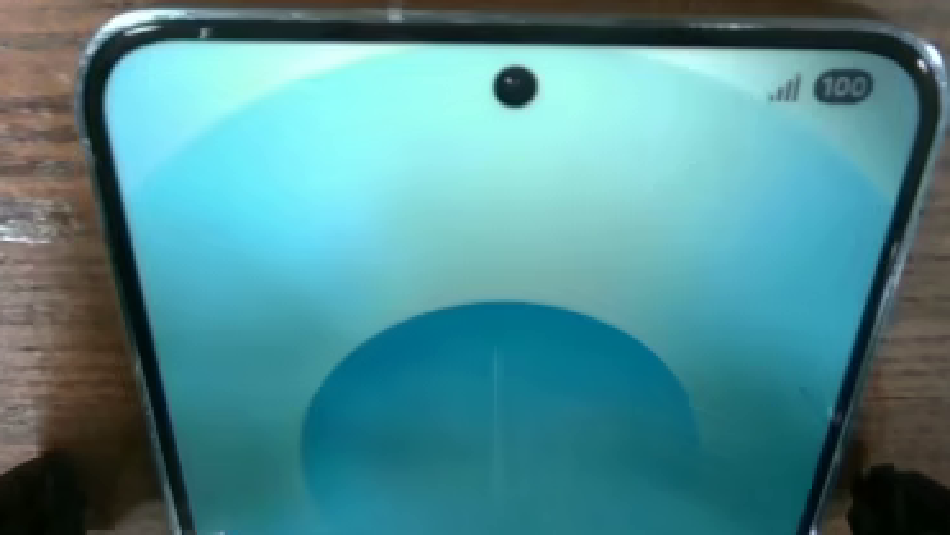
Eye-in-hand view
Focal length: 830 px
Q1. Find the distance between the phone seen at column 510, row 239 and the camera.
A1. 2.9 inches

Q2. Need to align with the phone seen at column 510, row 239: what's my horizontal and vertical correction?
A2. 0.1 inches right / 1.5 inches up

